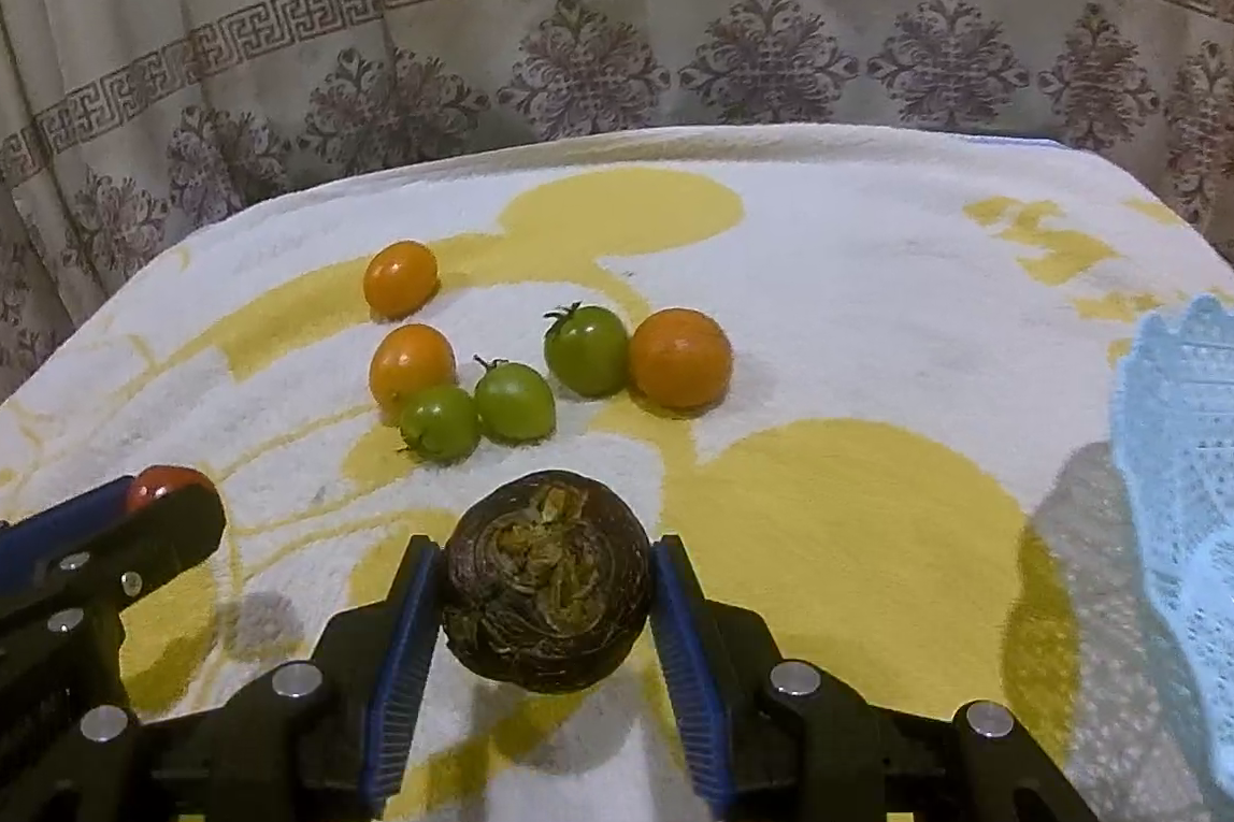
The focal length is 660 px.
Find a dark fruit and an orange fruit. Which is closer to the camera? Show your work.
Dark fruit: pixel (544, 609), depth ~ 10.3 cm
Orange fruit: pixel (682, 352), depth ~ 23.4 cm
Depths: 10.3 < 23.4
Closer: dark fruit
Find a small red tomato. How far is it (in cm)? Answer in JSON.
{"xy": [161, 479], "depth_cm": 15.2}
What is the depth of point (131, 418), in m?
0.311
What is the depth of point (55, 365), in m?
0.391
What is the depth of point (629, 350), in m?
0.250
